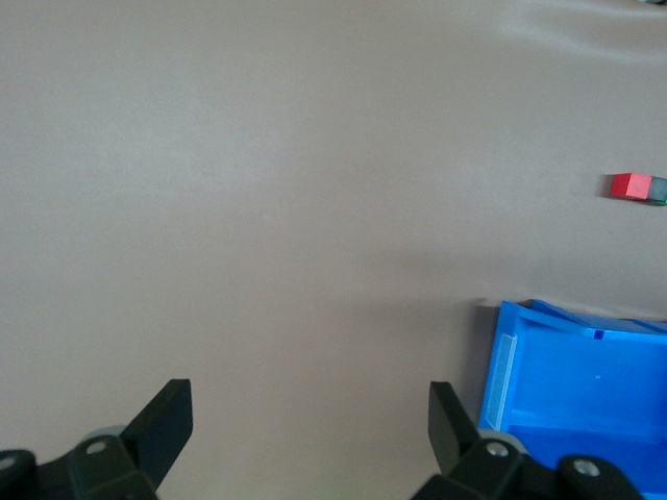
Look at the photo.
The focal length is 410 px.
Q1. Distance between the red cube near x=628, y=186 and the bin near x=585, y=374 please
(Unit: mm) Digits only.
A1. 313

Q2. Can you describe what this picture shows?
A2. Two black gripper fingers reach over a plain greyish surface with a blue plastic bin at the lower right and a small red block beside a dark greenish one at the right edge.

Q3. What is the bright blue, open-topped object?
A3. A plastic bin

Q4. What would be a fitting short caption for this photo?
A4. Gripper above a nearly empty table

